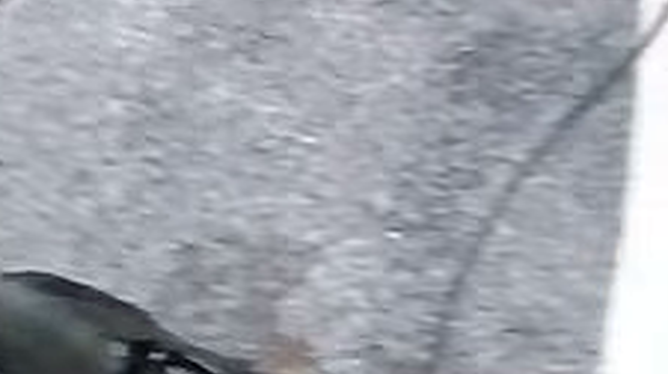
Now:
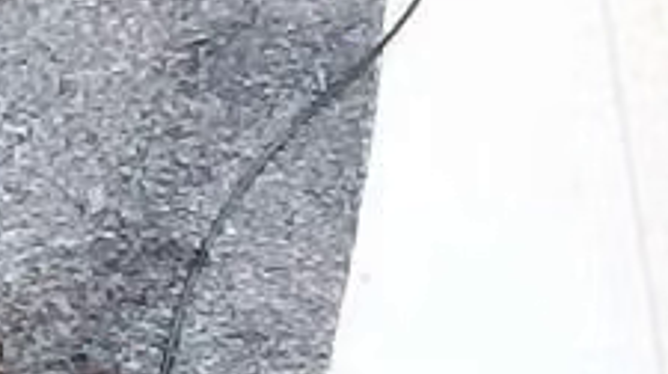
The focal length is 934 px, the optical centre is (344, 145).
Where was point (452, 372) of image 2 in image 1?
out of view
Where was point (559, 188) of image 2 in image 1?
out of view
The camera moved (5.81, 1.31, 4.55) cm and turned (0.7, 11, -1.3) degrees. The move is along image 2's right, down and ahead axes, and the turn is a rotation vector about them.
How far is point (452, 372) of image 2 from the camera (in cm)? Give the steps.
In image 1: out of view, so can't triangulate
Estimated depth ≈ 65.9 cm
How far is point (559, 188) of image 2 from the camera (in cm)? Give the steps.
In image 1: out of view, so can't triangulate
Estimated depth ≈ 72.6 cm
